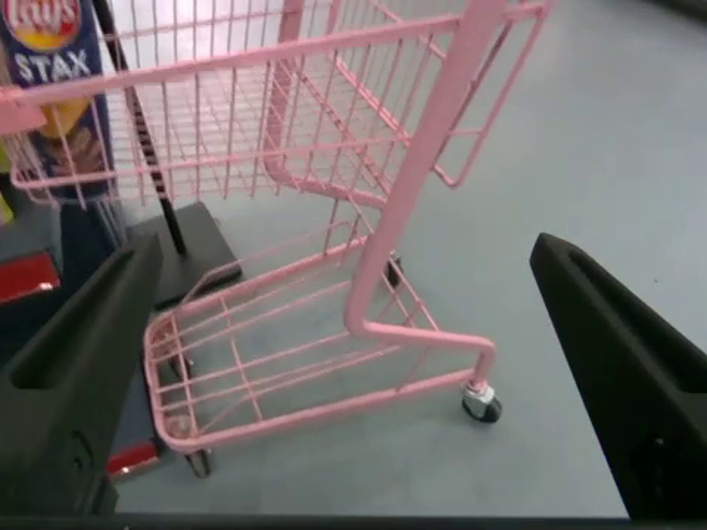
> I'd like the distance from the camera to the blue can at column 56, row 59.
13.3 in
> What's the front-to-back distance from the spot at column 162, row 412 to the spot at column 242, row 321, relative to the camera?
11.6 in
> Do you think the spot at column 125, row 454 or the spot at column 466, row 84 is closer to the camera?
The spot at column 466, row 84
